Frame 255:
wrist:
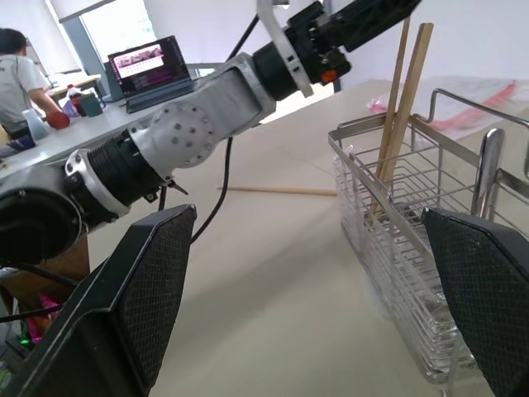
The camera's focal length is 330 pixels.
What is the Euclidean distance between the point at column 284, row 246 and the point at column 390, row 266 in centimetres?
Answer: 16.8cm
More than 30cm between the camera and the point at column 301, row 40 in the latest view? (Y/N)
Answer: N
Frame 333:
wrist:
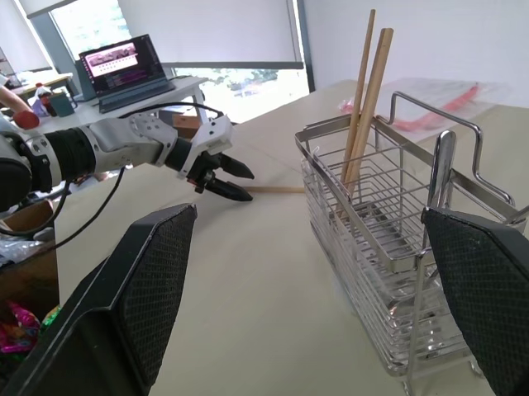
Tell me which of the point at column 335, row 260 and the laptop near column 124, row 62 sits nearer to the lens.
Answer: the point at column 335, row 260
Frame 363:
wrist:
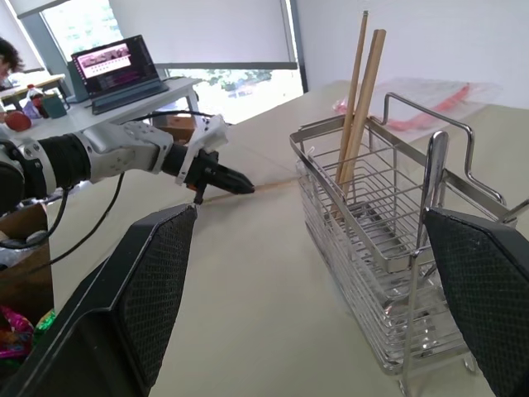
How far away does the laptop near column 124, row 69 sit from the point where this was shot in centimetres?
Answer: 145.9cm
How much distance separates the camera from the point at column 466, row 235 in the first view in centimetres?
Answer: 8.0cm
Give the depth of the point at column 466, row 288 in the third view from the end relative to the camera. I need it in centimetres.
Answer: 8.0cm
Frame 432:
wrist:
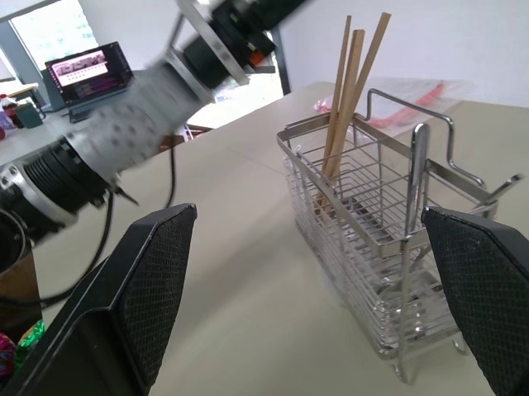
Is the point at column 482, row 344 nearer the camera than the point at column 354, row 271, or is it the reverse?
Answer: the point at column 482, row 344
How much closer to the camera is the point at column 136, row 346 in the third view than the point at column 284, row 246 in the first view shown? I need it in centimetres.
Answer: 35.6cm
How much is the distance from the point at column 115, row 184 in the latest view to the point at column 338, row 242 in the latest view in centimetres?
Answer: 19.5cm
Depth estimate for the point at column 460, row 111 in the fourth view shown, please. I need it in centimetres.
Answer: 58.6cm
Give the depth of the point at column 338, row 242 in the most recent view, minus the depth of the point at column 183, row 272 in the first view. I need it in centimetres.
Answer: 19.3cm
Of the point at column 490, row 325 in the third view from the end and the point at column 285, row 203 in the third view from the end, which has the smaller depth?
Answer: the point at column 490, row 325 in the third view from the end
